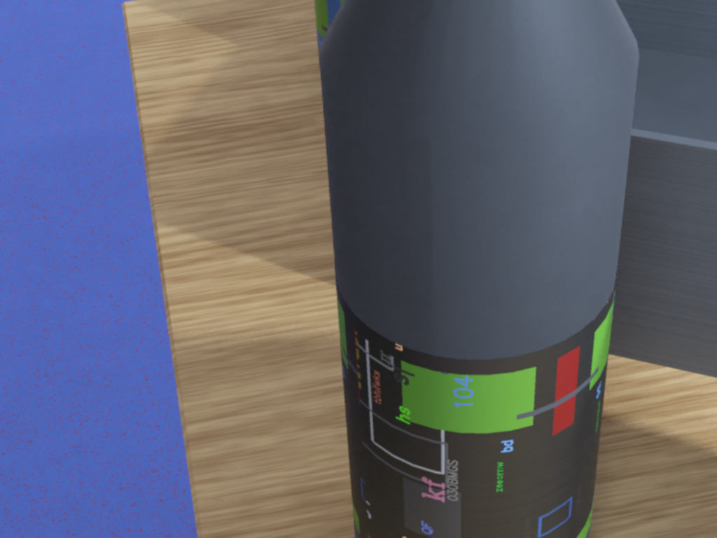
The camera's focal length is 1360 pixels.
Any idea how far the spot at (325,293) is from the spot at (716,491), in m? No need to be exact. -> 0.21 metres
Can you measure the spot at (88,436) to the spot at (13,466), in m? No need to be exact. -> 0.09 metres
Find the depth of the spot at (88,436). Give it in m. No need to be exact. -> 1.59 metres
